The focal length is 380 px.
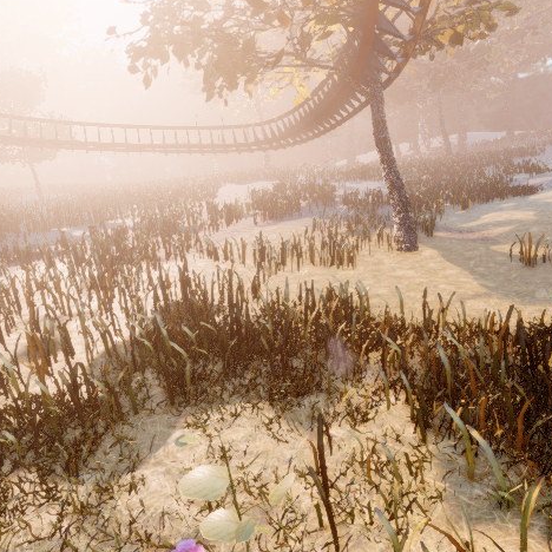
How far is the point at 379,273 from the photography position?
501 inches

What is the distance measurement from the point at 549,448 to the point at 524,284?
6.94m

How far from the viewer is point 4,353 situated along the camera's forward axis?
30.4 feet

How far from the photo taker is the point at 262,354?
849 centimetres

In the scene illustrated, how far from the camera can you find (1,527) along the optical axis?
5.05m

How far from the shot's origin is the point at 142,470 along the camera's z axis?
5.87 m

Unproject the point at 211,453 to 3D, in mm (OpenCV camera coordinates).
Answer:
(-981, 2733, 5890)

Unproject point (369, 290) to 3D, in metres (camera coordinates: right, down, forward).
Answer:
(2.85, 0.44, 11.34)

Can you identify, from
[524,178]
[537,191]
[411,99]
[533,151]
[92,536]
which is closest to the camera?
[92,536]

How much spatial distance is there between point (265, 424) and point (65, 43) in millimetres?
99079

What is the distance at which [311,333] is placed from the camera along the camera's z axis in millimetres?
9271

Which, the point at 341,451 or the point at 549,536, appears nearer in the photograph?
the point at 549,536

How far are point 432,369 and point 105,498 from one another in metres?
5.97

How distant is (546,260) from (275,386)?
10.3 m

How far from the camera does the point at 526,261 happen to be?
1177 cm

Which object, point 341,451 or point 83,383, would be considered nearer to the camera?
point 341,451

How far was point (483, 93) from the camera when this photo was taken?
77.5m

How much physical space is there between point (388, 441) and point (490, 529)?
6.27 ft

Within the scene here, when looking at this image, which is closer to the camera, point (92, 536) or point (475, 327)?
point (92, 536)

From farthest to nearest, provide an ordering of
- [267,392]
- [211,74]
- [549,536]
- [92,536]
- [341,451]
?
[211,74] > [267,392] > [341,451] > [92,536] > [549,536]

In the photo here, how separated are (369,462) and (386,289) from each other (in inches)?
274

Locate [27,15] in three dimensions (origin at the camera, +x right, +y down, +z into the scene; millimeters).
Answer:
(-36147, -37999, 55350)

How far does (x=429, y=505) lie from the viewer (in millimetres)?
4585
